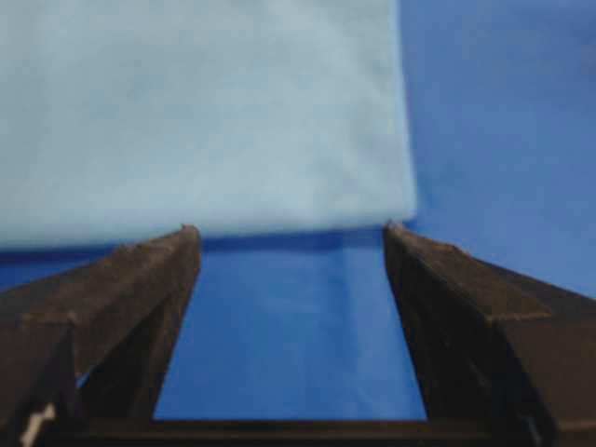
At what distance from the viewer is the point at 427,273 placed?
0.113 meters

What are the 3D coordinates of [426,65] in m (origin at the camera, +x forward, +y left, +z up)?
(0.281, -0.066, 0.073)

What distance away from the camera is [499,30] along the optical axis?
0.285 metres

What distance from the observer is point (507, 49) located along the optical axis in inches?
11.13

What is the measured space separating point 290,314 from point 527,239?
109 millimetres

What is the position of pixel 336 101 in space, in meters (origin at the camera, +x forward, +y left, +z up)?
(0.275, -0.023, 0.055)

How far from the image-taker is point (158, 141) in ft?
0.881

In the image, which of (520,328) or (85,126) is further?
(85,126)

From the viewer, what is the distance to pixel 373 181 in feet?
0.872

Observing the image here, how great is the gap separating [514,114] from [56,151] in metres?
0.211

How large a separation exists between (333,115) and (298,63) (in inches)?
1.22

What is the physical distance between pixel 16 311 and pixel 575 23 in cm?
29.1

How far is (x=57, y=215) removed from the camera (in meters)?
0.257

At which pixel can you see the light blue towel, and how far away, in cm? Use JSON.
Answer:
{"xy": [200, 112], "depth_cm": 27.2}

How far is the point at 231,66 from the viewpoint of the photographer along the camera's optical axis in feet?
0.912

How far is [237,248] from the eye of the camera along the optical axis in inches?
10.26

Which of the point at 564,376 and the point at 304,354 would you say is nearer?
the point at 564,376
